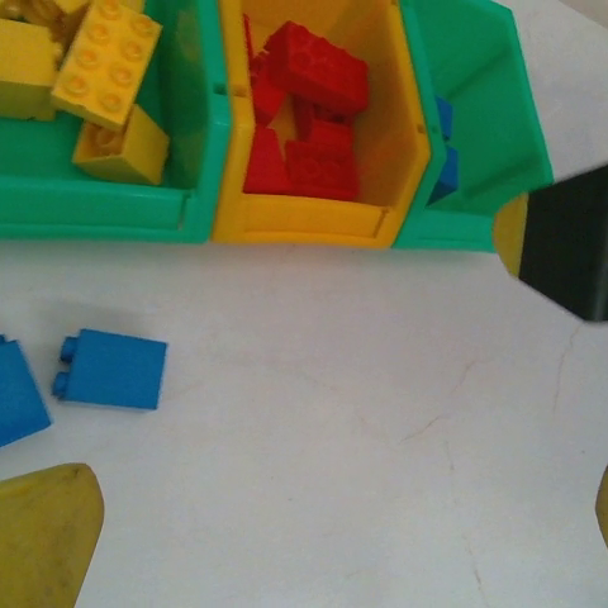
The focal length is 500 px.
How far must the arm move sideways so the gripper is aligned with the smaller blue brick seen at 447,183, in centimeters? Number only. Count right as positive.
6.9
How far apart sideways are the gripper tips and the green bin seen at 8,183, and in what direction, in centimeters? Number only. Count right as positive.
-13.9
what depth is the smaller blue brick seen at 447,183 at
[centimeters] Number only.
33.4
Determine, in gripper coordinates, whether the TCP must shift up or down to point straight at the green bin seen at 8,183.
up
